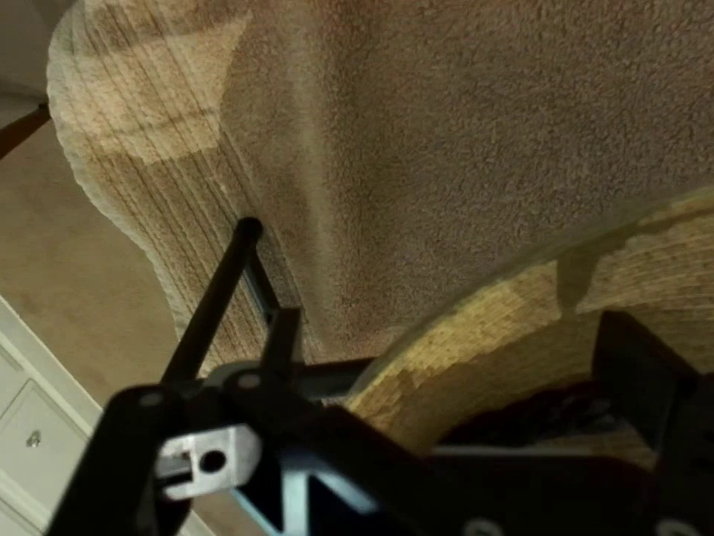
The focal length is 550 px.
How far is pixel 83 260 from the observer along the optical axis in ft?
4.62

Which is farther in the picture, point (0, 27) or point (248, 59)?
point (0, 27)

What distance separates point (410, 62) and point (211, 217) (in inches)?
6.19

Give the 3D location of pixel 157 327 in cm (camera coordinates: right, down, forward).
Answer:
(-56.5, 16.7, 153.0)

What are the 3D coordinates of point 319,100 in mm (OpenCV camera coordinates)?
(-20, -90, 295)

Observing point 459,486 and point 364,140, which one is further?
point 364,140

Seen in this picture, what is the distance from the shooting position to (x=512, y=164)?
31.1 cm

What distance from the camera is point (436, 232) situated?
34.0 cm

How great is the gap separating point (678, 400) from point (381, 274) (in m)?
0.25

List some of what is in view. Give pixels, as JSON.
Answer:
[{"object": "hat brim", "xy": [704, 261]}]

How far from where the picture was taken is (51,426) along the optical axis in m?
1.60

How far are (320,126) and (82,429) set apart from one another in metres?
1.74

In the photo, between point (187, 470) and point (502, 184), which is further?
point (502, 184)

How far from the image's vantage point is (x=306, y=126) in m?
0.31

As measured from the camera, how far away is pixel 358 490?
79 mm

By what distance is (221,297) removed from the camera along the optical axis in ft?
0.97

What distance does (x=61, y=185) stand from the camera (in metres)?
1.28

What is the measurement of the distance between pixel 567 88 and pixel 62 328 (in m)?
1.63
